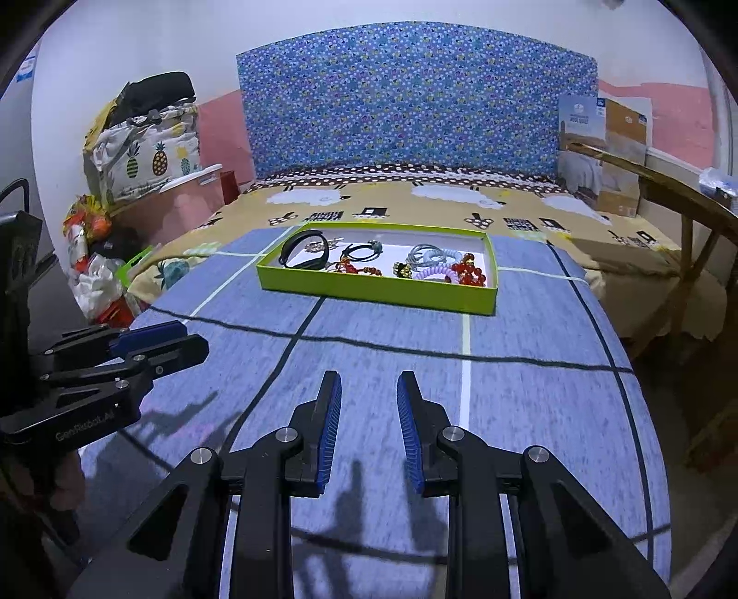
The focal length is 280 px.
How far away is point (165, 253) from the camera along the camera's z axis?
670 millimetres

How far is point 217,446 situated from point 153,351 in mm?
89

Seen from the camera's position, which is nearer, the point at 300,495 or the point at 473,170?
the point at 300,495

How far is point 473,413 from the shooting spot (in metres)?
0.186

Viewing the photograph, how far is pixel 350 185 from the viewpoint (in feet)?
3.574

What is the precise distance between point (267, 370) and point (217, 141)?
66.70 inches

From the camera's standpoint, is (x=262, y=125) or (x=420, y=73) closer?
(x=420, y=73)

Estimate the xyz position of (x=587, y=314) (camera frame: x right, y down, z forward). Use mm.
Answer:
(256, 6, 256)

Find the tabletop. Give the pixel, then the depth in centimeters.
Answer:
(530, 332), 24.7 centimeters

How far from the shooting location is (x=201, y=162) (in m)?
1.029

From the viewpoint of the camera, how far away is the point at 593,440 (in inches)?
5.68

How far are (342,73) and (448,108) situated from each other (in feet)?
1.814

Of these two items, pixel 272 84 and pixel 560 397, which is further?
pixel 272 84

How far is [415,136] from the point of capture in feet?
3.974

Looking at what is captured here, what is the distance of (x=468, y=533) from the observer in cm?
4.2

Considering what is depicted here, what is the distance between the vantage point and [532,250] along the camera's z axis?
38.7 centimetres

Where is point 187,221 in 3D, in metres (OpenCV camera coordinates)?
(-0.724, -0.353, 0.939)

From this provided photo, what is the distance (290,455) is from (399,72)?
1526 mm
